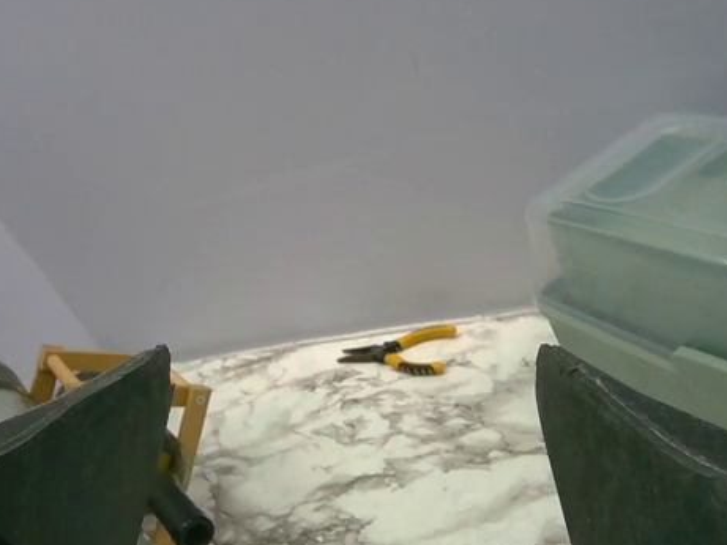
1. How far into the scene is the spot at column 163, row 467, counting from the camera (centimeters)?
51.4 cm or so.
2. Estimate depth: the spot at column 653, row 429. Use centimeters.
9.0 cm.
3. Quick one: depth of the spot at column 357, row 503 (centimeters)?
About 61.1 cm from the camera.
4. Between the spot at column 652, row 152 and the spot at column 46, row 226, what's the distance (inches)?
roughly 31.6 in
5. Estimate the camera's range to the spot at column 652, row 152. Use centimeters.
About 53.1 cm from the camera.
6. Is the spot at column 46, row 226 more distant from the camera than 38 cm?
Yes.
